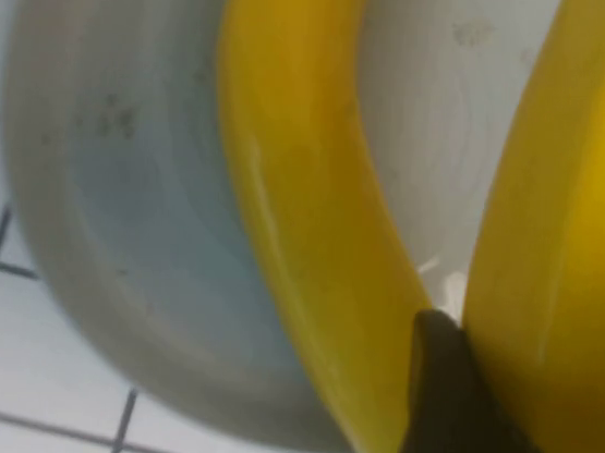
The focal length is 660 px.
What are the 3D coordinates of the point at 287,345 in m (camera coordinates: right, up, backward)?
(-0.004, -0.034, -0.187)

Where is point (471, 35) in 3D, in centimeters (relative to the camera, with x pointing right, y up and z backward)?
(5.1, 5.8, -20.2)

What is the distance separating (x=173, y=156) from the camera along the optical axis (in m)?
0.190

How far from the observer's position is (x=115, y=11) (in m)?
0.191

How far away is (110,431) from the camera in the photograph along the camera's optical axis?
18.7 centimetres

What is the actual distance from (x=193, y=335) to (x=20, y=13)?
0.316 feet

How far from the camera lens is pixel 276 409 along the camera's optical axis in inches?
7.04

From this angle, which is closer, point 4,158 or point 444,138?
point 4,158

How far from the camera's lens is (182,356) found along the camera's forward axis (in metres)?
0.182

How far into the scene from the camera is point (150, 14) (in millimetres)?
192

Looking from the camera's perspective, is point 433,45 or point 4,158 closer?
point 4,158

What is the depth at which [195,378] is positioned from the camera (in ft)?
0.588

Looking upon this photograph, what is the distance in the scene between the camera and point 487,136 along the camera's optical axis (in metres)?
0.199

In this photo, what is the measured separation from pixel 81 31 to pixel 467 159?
0.117 metres

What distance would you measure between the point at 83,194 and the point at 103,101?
2.7 centimetres

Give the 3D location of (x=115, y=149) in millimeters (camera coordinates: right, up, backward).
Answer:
(-53, 22, -188)

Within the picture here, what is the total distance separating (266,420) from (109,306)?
2.06 inches

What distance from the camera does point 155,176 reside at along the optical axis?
189 millimetres

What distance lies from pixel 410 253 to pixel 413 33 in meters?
0.066

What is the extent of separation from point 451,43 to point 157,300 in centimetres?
11.5
